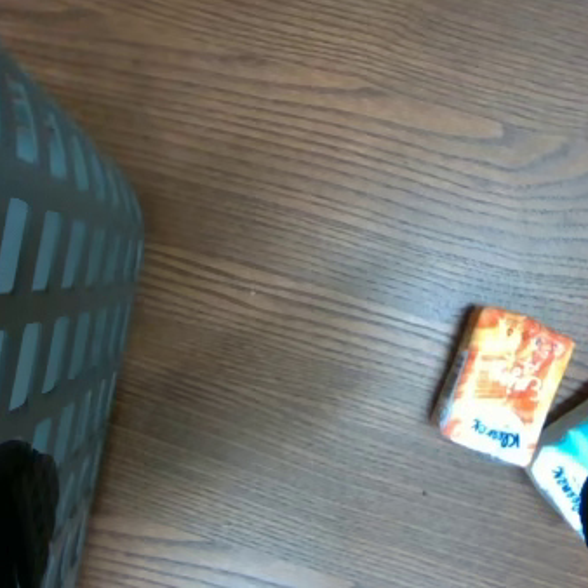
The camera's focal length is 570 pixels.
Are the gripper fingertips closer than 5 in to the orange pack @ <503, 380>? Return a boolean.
false

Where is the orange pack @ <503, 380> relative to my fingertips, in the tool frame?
right 4.1 in, then down 4.4 in, then forward 7.0 in

